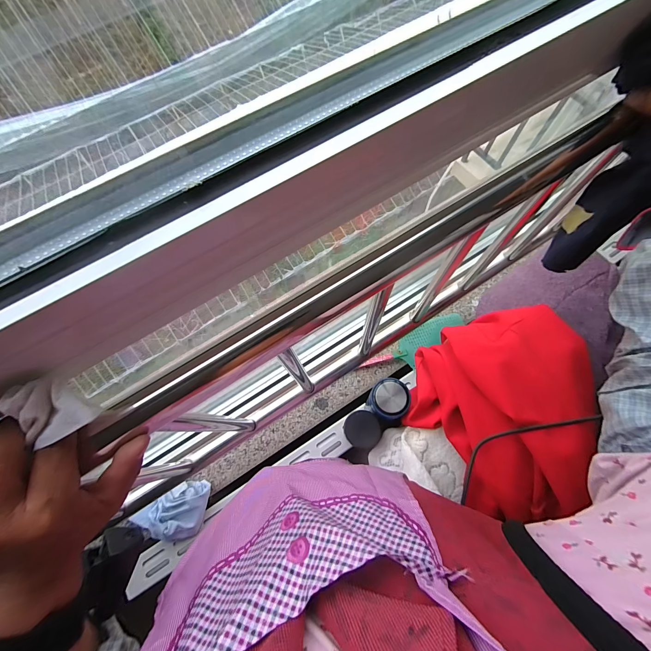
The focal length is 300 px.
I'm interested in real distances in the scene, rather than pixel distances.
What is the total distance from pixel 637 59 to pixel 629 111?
1.69 inches

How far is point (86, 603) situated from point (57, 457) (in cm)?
14.3

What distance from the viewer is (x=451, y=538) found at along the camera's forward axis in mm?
243

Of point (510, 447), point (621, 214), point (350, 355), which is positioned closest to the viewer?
point (621, 214)

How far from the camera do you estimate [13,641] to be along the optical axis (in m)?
0.207

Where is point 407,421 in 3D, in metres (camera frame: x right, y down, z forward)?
(0.130, 0.153, 0.482)

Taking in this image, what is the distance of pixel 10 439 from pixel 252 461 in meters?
0.523

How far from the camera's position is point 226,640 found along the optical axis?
0.606ft

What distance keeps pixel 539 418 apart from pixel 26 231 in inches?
20.74

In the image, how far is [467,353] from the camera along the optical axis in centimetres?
45.3

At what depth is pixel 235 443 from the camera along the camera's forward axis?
0.578 m

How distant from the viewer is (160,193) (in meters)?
0.192

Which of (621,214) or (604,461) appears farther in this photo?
(621,214)

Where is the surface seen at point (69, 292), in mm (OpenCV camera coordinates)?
(-138, -18, 164)

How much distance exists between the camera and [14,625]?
0.203m

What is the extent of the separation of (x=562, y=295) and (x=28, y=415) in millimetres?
640

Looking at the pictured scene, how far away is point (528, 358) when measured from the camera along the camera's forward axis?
41.1 cm

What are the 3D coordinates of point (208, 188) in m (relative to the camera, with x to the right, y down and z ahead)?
(-0.069, -0.081, 0.179)

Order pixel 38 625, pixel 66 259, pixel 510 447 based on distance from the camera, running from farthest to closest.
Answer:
1. pixel 510 447
2. pixel 38 625
3. pixel 66 259

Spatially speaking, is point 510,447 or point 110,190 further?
point 510,447

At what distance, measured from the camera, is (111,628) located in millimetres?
259

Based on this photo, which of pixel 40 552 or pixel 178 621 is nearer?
pixel 40 552

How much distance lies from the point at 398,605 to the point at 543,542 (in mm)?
123
